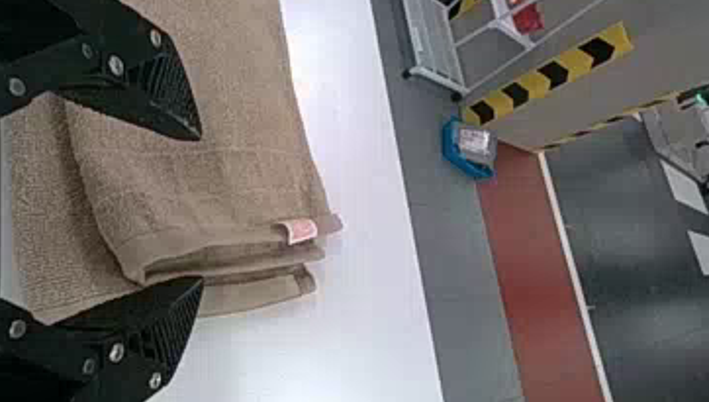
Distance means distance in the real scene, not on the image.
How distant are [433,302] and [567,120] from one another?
1411mm

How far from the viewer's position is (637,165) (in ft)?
14.96

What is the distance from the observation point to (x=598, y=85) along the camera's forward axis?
2.03 meters

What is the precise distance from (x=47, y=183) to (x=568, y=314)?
2635mm

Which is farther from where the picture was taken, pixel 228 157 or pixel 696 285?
pixel 696 285

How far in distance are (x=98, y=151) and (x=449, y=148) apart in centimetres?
187.3

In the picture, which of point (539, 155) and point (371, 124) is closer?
point (371, 124)

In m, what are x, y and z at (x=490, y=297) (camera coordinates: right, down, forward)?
(0.614, 0.434, 1.910)

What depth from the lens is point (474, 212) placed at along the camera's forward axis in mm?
2054

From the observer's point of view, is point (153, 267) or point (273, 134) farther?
point (273, 134)

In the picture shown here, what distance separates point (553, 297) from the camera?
2317 millimetres

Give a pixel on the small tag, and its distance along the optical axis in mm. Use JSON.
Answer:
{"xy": [300, 230], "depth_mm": 310}

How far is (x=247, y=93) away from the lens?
12.96 inches

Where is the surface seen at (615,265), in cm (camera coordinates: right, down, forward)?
(194.9, 48.2, 314.1)

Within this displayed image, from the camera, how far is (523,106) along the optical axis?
216.8 centimetres

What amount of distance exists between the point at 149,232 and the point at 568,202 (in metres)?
3.12

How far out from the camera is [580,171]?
329.5 cm

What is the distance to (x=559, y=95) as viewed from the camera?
6.817 feet
